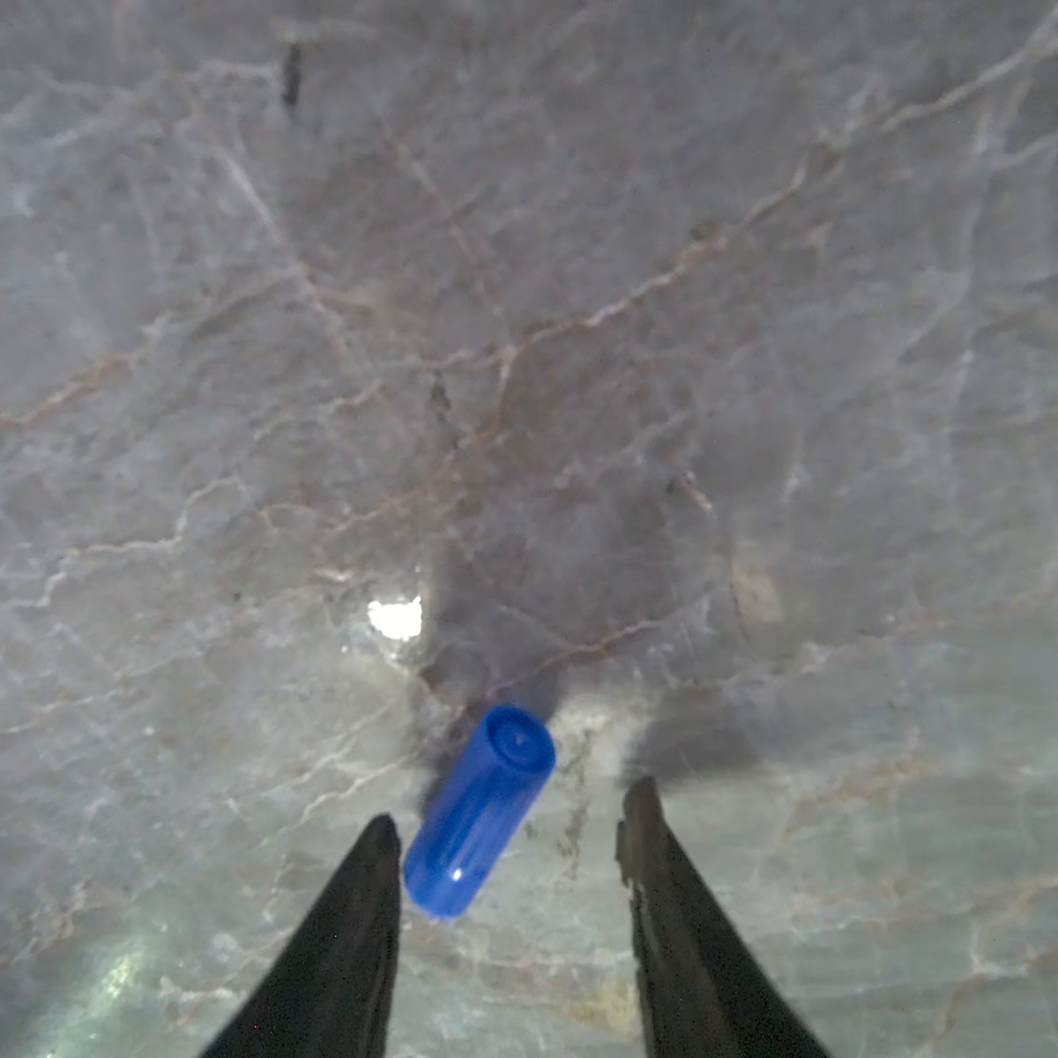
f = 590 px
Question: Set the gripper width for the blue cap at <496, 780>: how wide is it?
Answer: 0.013 meters.

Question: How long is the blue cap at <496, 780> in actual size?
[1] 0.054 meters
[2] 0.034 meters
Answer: [2]

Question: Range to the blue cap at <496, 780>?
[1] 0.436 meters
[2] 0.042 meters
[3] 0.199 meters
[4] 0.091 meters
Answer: [4]

